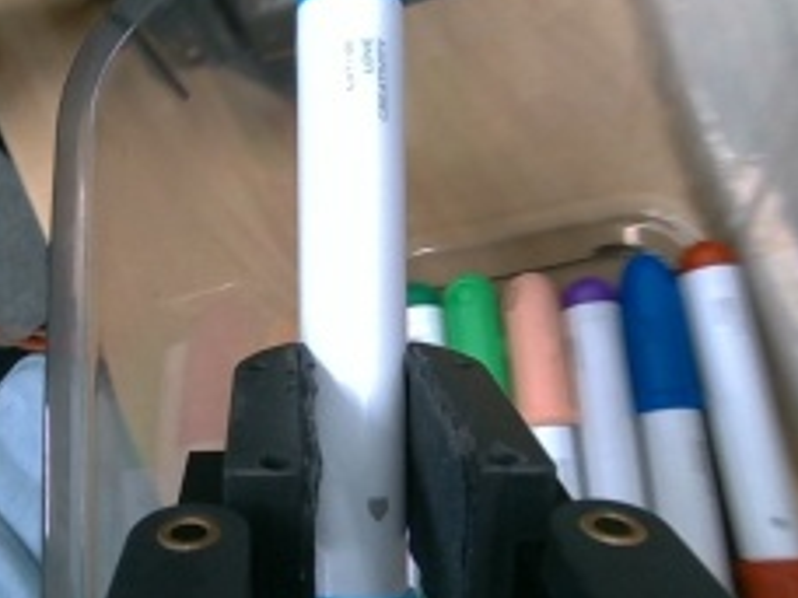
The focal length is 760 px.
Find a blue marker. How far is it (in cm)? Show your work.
Pixel: (659, 347)
Edges: (642, 428), (701, 418)
Span in the image = sqrt((701 - 642)^2 + (428 - 418)^2) = 60 px
True span ≈ 1.5 cm
Depth = focal length * true span / span in the image = 760 * 1.5 / 60 = 19.0 cm
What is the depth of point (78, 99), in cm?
15.7
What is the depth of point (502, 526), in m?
0.073
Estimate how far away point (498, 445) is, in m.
0.076
